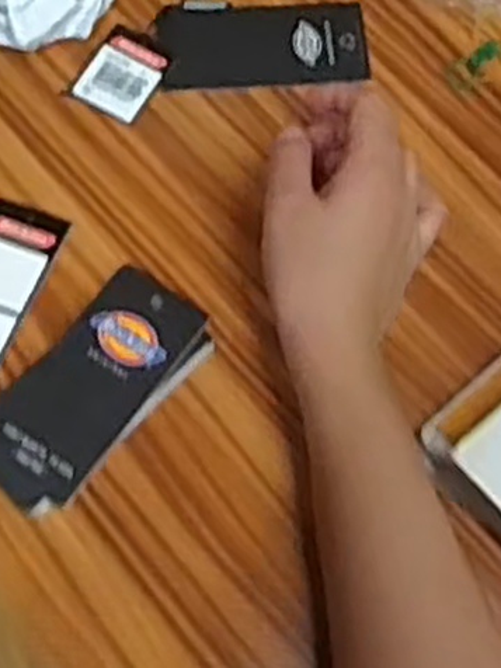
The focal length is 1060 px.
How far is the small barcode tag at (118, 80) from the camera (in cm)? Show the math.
Opposite edges: (147, 38), (96, 110)
Physical size: about 4.5 cm
Apparent size = sqrt((147 - 96)^2 + (110 - 38)^2) = 88 px
Depth = focal length * physical size / apparent size = 1060 * 4.5 / 88 = 54.2 cm
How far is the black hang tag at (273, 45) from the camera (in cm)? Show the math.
Opposite edges: (154, 43), (366, 36)
Physical size: about 11.2 cm
Apparent size = sqrt((366 - 154)^2 + (43 - 36)^2) = 212 px
Depth = focal length * physical size / apparent size = 1060 * 11.2 / 212 = 56.0 cm
